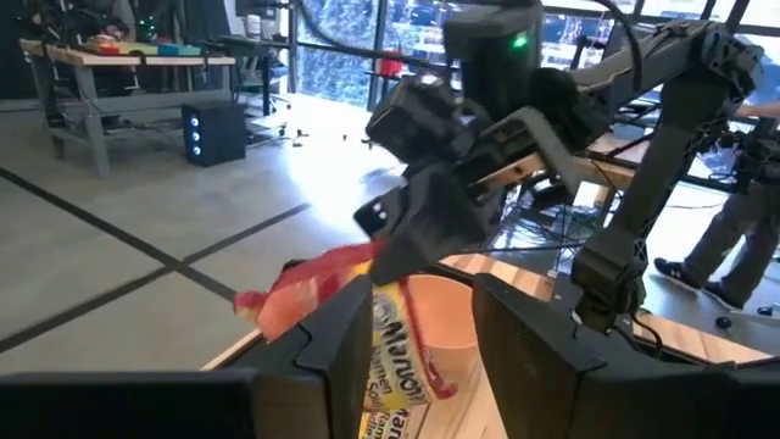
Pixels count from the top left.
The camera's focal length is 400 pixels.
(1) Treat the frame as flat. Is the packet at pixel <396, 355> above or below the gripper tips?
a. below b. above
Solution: a. below
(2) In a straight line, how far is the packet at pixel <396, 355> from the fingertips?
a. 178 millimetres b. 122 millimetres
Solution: b. 122 millimetres
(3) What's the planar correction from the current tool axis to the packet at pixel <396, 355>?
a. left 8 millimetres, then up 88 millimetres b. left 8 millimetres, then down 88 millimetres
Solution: b. left 8 millimetres, then down 88 millimetres
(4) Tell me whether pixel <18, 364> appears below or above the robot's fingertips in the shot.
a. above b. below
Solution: b. below
